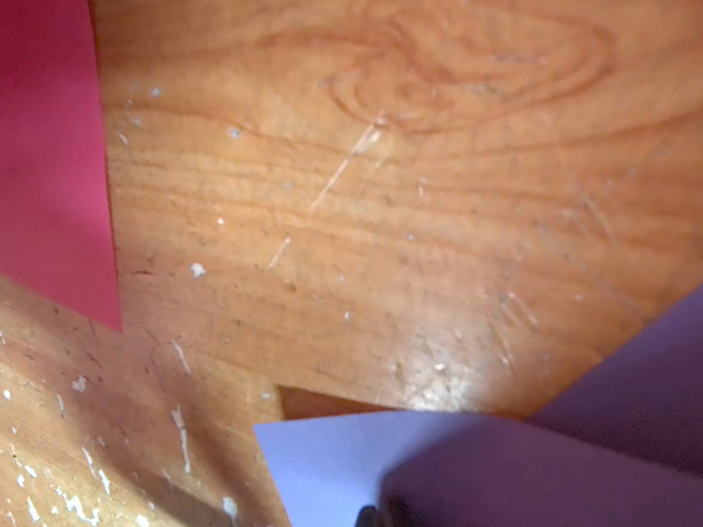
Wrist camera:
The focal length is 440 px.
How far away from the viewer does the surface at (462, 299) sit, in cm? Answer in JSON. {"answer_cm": 7.8}
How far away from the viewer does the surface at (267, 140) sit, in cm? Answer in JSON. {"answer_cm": 9.4}
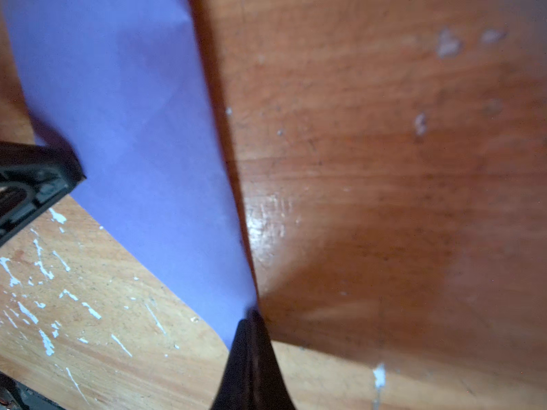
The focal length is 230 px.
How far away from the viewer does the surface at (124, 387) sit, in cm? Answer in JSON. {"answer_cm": 16.6}
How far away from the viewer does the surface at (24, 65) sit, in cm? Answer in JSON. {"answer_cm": 7.6}
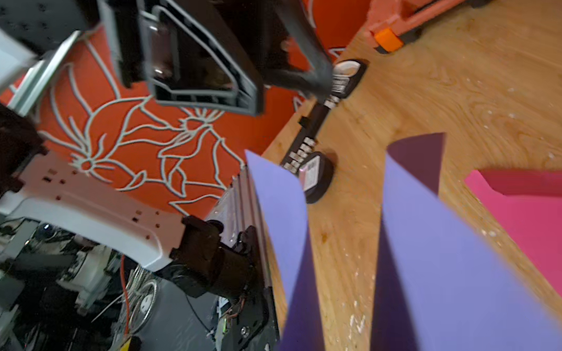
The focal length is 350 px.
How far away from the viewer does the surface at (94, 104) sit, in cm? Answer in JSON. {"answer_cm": 78.3}
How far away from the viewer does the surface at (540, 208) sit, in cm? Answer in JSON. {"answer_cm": 27.7}
